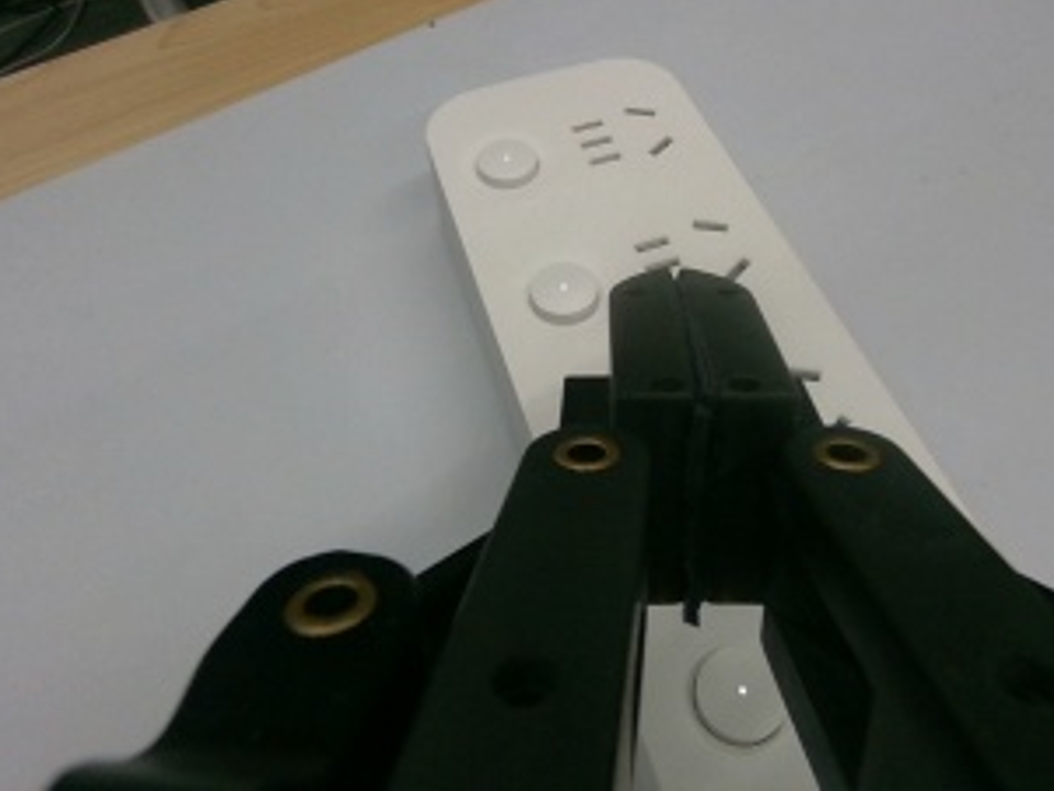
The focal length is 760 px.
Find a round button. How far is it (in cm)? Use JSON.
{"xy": [737, 694], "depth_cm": 11.7}
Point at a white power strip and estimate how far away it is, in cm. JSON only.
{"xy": [597, 187], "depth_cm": 18.0}
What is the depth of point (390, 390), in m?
0.186
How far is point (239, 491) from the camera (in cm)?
17.1
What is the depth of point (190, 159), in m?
0.228
